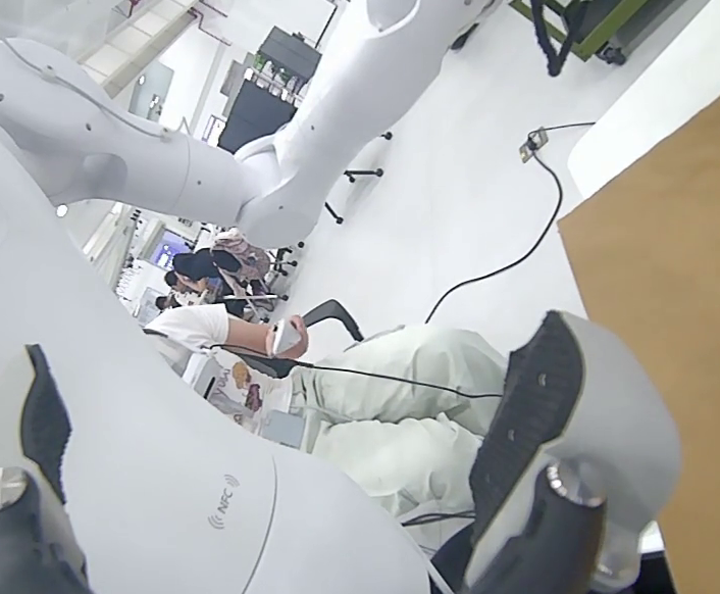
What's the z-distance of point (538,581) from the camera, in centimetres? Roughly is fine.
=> 7 cm.
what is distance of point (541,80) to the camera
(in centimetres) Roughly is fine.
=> 229 cm.
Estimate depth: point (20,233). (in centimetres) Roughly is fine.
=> 25 cm.
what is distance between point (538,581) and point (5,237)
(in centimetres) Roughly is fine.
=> Close to 30 cm.
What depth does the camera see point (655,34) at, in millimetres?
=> About 1733 mm.
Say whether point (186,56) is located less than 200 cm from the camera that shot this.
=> No
